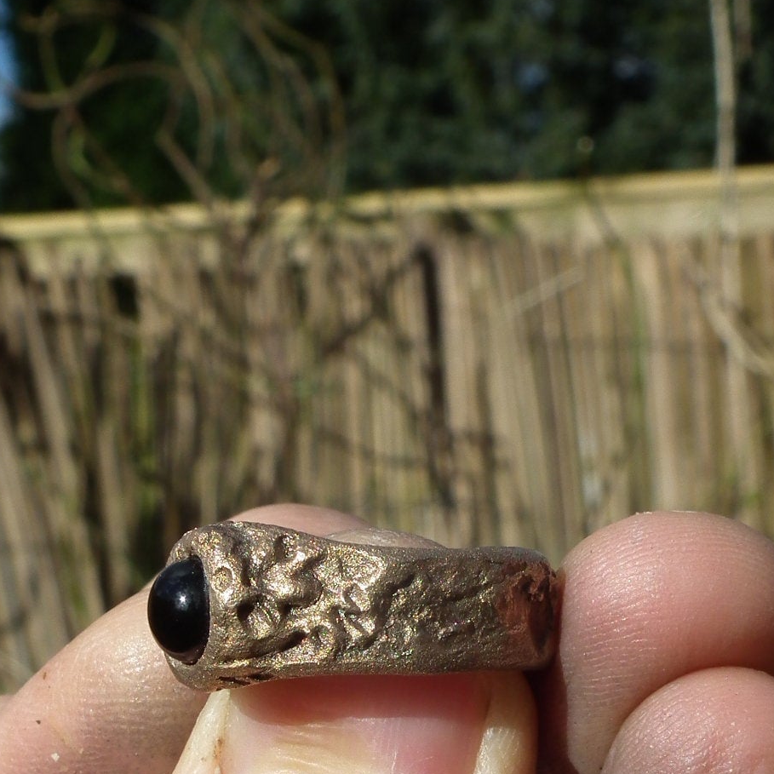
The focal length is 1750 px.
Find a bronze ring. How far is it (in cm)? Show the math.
Location: (345, 607)
Edges: (149, 604), (554, 607)
Apparent size = sqrt((554 - 149)^2 + (607 - 604)^2) = 405 px
True size ≈ 2.3 cm
Depth = focal length * true size / apparent size = 1750 * 2.3 / 405 = 9.9 cm
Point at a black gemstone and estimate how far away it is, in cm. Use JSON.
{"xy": [180, 610], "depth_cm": 10.2}
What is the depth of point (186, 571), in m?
0.102
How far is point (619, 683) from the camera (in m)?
0.110
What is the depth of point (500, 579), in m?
0.102
